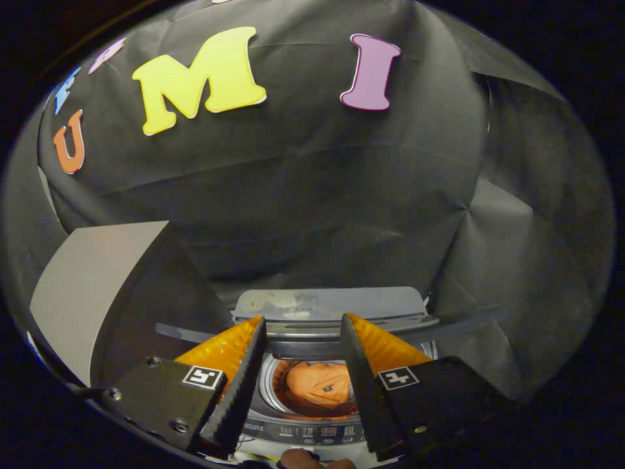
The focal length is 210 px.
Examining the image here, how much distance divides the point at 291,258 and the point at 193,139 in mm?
587

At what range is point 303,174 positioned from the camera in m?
0.556

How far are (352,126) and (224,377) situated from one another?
57.3 cm

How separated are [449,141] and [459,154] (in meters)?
0.052

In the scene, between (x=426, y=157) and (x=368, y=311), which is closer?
(x=368, y=311)

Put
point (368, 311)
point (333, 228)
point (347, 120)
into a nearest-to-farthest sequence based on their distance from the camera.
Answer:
point (368, 311)
point (347, 120)
point (333, 228)

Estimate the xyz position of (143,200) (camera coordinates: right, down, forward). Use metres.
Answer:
(-0.574, -0.137, 0.530)

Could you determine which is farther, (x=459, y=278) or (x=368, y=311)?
(x=459, y=278)

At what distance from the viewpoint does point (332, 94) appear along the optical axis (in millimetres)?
385

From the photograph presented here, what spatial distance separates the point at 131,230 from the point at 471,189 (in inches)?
31.44

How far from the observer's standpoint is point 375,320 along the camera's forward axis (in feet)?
0.995

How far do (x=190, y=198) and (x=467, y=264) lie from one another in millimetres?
896

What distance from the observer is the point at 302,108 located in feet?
1.340

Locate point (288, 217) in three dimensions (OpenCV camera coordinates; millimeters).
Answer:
(-77, -60, 661)

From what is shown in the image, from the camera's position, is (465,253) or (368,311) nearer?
(368,311)

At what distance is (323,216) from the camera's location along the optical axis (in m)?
0.672

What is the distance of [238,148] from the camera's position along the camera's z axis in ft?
1.537

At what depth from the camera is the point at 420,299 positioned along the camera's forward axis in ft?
1.052

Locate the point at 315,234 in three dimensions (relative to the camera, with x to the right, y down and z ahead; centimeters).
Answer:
(1.0, -0.1, 72.4)

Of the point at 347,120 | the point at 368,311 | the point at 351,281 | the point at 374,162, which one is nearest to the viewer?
the point at 368,311

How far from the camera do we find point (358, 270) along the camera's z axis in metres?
0.855

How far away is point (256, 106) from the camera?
38.5 centimetres

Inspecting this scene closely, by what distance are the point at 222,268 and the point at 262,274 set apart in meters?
0.172
